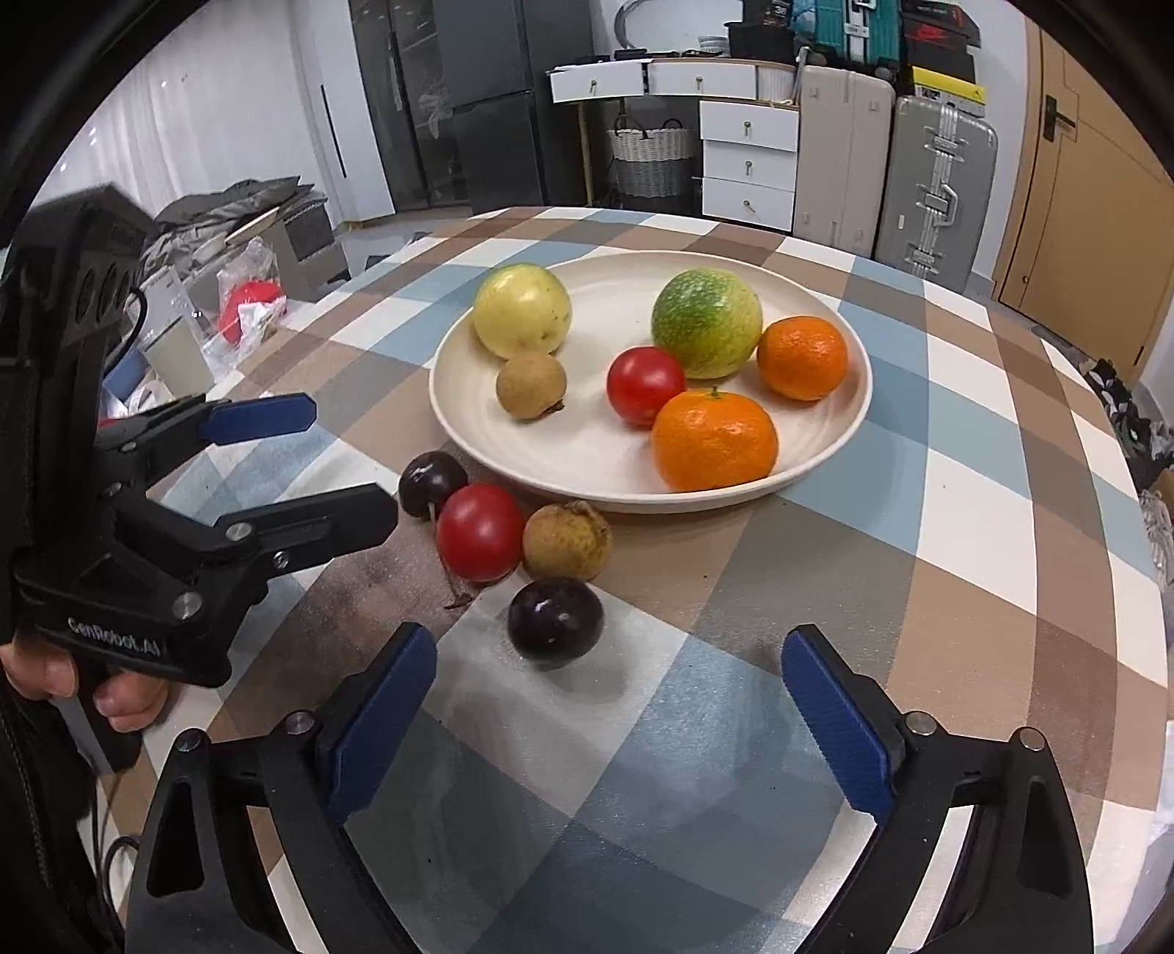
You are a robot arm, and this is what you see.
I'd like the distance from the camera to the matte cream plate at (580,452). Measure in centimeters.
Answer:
17.5 cm or so.
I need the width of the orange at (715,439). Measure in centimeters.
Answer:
Best guess: 3.9 cm.
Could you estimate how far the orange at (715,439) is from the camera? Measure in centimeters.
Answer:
It's about 12.9 cm away.
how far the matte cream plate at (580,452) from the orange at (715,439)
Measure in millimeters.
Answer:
Approximately 63 mm.
